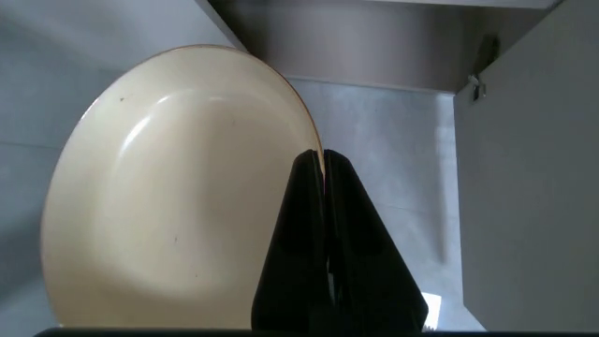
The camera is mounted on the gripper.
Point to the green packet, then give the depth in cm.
not in the image
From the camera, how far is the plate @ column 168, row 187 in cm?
15.9 centimetres
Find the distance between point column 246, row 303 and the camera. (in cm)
13.9 centimetres
